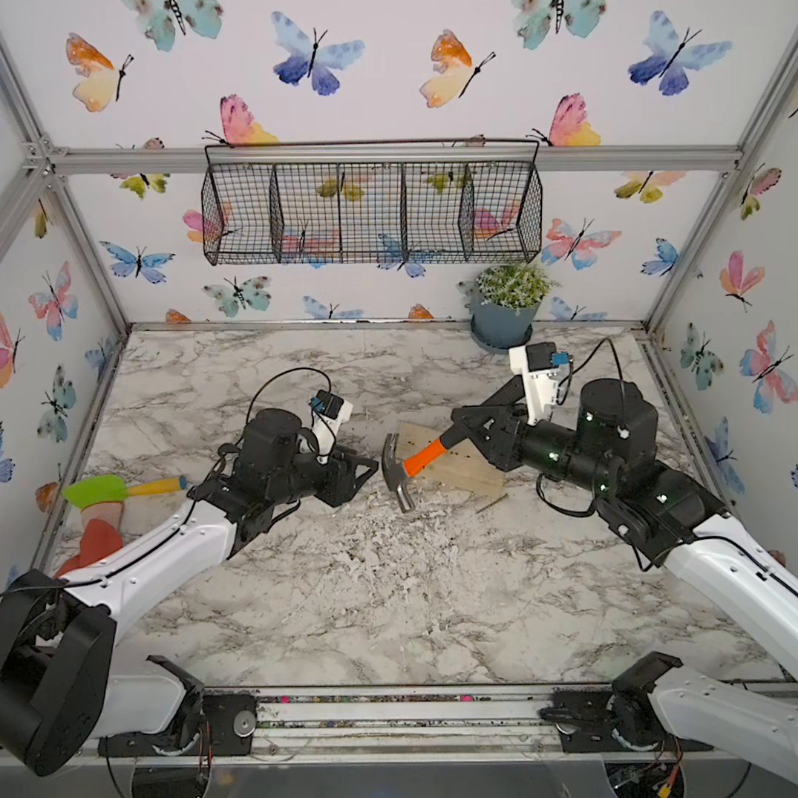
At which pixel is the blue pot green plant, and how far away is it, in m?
(503, 299), 1.098 m
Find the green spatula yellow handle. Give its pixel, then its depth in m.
(89, 491), 0.991 m
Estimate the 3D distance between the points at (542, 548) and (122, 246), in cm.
96.5
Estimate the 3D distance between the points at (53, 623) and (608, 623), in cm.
75.2
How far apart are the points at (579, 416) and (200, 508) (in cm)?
40.6
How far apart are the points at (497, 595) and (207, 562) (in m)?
0.49
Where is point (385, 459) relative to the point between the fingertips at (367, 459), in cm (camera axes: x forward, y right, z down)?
-5.3, 2.5, -0.8
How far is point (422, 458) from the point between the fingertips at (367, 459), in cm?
11.9
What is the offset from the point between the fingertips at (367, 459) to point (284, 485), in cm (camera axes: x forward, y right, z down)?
-13.3, -10.5, 1.2
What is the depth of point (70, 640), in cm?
41.6
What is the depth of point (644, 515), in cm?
52.0
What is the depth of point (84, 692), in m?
0.43
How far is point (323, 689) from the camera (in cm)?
78.5
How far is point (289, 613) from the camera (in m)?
0.85
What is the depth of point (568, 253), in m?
1.15
